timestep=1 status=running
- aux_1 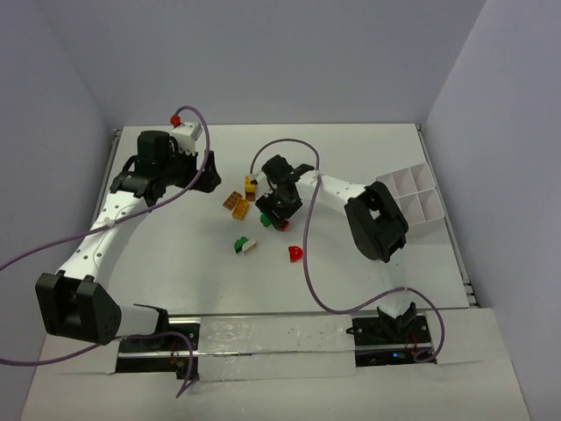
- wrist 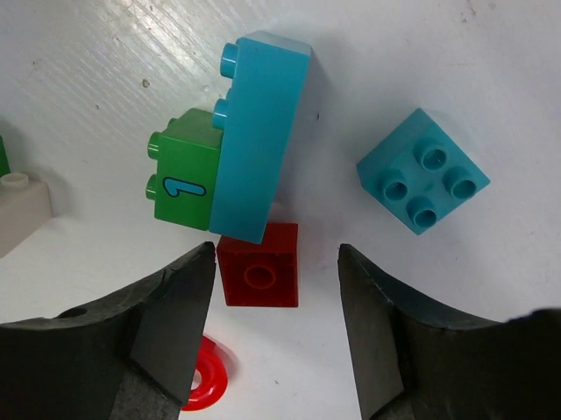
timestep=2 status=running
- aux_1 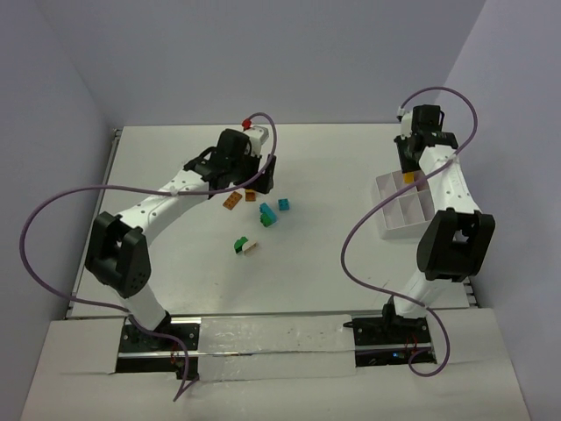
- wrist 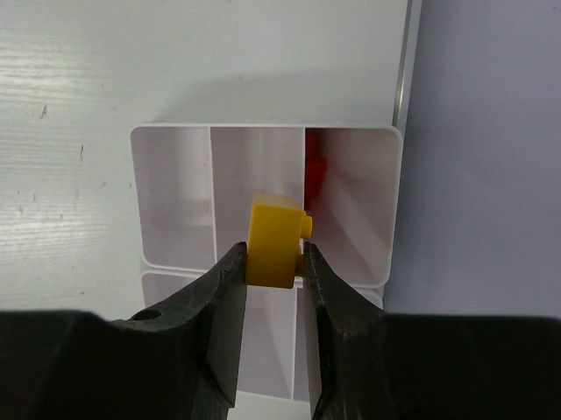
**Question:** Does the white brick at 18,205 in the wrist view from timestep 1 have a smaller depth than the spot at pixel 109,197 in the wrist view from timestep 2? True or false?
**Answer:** True.

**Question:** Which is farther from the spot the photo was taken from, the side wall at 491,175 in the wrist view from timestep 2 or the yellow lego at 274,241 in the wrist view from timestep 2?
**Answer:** The side wall.

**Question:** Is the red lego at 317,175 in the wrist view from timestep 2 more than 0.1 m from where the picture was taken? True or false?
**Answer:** True.

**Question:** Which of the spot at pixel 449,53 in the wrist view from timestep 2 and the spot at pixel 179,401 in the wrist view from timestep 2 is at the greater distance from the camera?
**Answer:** The spot at pixel 449,53 in the wrist view from timestep 2.

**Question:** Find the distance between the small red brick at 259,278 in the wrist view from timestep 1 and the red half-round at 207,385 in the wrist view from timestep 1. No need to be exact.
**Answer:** Around 0.10 m.

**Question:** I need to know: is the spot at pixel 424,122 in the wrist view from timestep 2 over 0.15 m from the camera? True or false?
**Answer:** True.

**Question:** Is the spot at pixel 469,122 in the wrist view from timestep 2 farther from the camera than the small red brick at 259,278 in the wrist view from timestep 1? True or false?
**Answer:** True.

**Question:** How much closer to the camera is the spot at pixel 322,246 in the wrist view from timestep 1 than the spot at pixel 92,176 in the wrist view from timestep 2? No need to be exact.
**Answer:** 0.11 m.

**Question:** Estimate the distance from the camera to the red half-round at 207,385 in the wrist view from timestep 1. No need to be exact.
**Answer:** Around 0.20 m.

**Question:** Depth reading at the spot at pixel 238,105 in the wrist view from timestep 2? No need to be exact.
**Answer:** Around 0.29 m.

